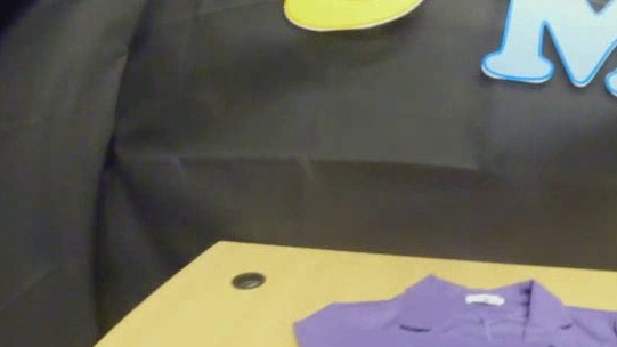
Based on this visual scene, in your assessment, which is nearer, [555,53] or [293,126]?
[555,53]

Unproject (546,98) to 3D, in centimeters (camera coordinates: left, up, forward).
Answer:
(-37.4, 16.6, 51.0)

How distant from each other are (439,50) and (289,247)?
1.693ft

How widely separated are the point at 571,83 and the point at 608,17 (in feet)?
0.566

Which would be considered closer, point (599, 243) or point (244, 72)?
point (599, 243)

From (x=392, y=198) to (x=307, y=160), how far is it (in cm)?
18.3

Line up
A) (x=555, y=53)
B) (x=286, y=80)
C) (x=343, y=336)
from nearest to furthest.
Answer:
(x=343, y=336), (x=555, y=53), (x=286, y=80)

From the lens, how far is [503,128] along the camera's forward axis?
21.59 inches

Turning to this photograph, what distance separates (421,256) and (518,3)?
1.843 ft

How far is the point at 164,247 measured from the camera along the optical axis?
2.990 ft

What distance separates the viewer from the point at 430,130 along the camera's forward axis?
0.600 m

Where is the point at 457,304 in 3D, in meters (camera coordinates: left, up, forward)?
(-0.193, -0.197, 0.424)

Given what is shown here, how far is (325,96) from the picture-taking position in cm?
66.8

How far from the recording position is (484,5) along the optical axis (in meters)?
0.537

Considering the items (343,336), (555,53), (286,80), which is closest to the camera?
(343,336)

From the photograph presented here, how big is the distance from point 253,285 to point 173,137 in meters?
0.474

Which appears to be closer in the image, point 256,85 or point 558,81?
point 558,81

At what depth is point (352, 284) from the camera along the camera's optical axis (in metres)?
0.541

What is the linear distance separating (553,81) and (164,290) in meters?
0.760

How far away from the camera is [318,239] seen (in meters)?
0.725

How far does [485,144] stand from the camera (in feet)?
1.853

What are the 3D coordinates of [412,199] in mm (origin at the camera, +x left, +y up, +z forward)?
(-185, -52, 633)

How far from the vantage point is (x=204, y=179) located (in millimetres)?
816
